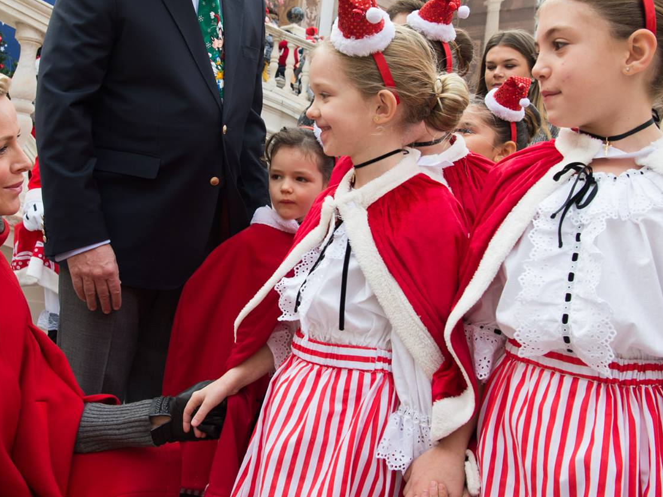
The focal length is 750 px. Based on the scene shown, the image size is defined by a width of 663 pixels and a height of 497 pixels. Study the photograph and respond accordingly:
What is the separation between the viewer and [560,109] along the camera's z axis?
1480 millimetres

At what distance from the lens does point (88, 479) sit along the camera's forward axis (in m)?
1.81

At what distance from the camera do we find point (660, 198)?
1419 millimetres

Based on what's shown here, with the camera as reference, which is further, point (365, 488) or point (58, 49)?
point (58, 49)

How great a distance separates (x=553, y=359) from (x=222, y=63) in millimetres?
1410

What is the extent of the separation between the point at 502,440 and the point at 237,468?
69 cm

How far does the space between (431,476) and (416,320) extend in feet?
1.00

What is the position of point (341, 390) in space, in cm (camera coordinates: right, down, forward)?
(2, 31, 168)

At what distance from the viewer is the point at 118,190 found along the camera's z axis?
217cm

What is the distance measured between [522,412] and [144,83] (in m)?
1.40

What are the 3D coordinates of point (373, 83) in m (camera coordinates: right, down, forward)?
(0.10, -0.38, 1.73)

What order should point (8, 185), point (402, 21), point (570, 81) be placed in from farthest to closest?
point (402, 21), point (8, 185), point (570, 81)

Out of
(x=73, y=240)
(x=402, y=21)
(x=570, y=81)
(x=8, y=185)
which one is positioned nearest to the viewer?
(x=570, y=81)

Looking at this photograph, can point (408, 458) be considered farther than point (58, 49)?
No

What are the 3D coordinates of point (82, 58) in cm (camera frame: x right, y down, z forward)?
(-72, -55, 208)

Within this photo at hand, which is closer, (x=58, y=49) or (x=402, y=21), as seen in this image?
(x=58, y=49)

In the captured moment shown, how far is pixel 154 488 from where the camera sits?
6.06ft

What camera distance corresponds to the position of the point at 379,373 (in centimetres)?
168

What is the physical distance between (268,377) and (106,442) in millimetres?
439

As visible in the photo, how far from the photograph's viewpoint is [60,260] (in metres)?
2.08

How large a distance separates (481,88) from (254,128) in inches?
45.5

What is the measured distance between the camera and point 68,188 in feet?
6.66

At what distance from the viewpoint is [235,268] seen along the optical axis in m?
2.26
